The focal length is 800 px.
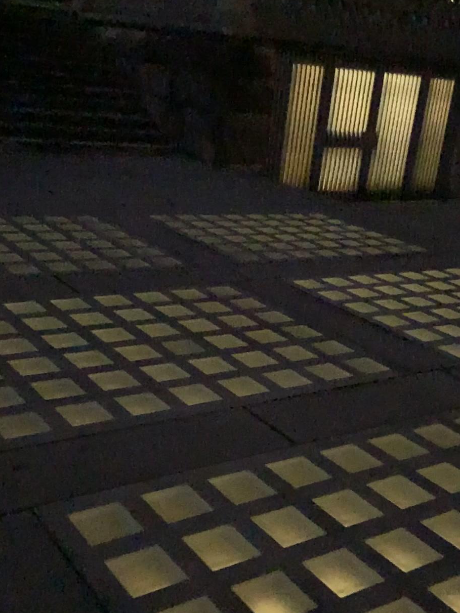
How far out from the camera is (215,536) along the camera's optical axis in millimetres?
2545

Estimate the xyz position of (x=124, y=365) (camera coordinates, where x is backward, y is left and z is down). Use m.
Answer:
(-3.77, 0.49, 0.28)

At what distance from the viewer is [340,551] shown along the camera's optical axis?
254cm

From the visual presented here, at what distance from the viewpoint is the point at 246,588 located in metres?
2.31

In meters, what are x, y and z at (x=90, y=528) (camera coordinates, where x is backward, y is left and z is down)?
(-2.50, 0.43, 0.69)

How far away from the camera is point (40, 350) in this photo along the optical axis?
382 cm

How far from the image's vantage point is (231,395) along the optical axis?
3577 millimetres

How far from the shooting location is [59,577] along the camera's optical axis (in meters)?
2.25

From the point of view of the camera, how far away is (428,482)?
3.04 m

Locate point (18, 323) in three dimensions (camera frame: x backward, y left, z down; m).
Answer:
(-4.11, 1.08, 0.09)

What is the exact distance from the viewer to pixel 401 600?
2330 mm

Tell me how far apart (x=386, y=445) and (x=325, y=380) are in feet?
2.09

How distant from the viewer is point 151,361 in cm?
385
